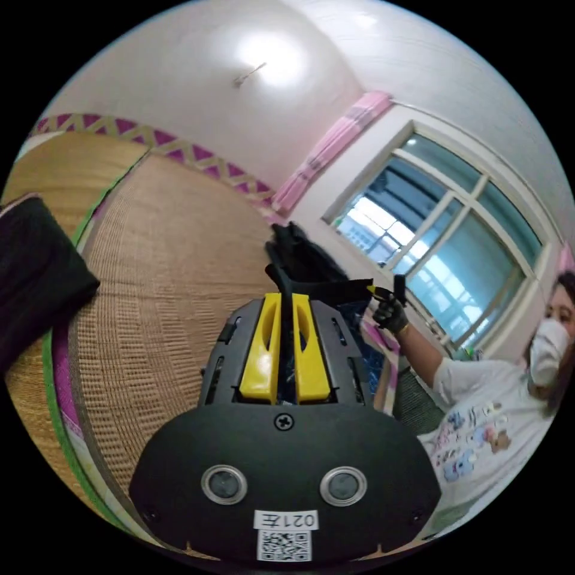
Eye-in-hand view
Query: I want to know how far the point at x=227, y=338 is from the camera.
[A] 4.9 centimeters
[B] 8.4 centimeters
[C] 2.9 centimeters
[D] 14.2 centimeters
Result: [B]
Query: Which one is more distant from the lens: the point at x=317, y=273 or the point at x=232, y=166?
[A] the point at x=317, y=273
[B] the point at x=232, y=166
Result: [B]
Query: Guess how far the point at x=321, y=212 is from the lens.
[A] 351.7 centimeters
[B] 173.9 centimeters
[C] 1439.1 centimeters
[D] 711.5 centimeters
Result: [B]
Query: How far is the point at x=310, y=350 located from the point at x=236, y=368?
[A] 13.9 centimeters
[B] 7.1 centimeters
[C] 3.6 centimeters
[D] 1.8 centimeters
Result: [C]
